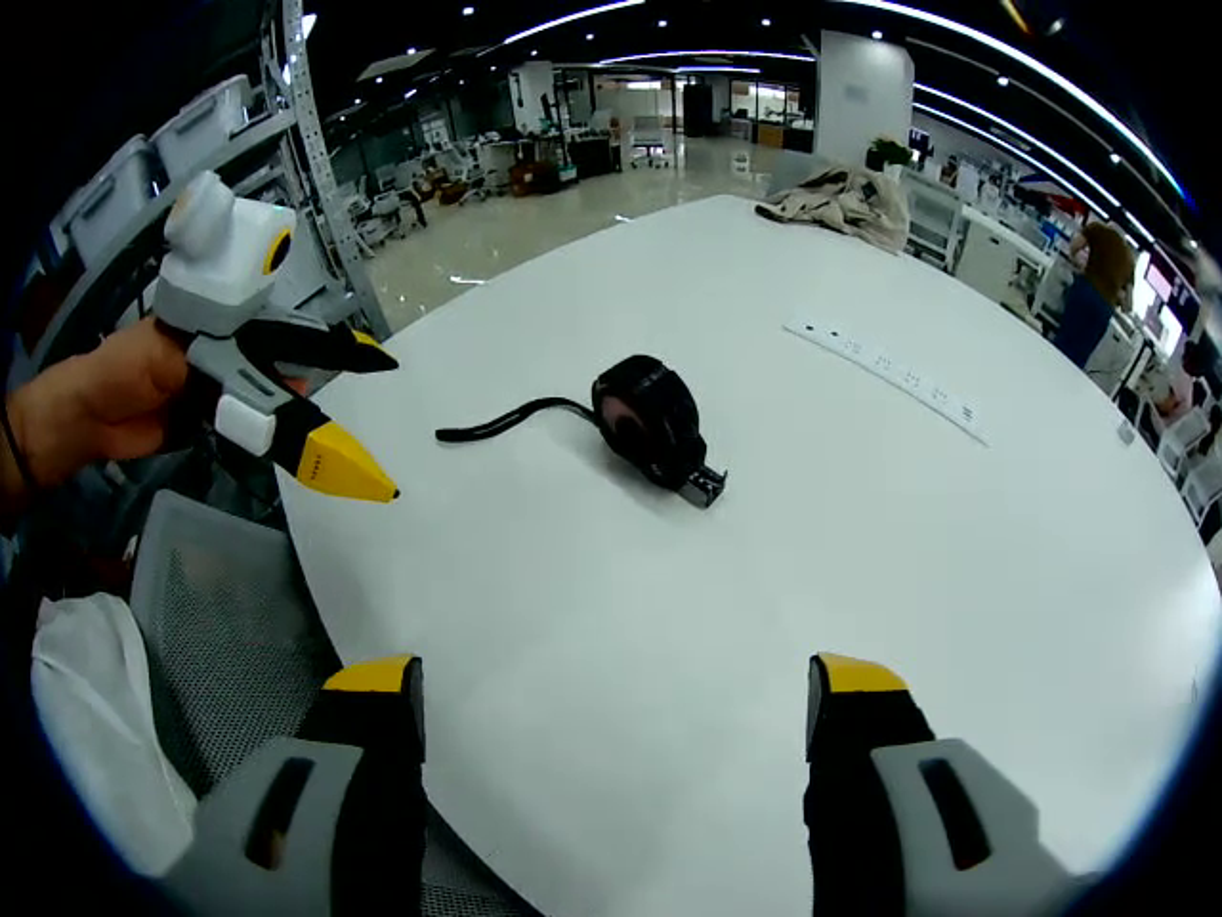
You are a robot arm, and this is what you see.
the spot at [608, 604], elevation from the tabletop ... 0 cm
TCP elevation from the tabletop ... 12 cm
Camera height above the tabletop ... 26 cm
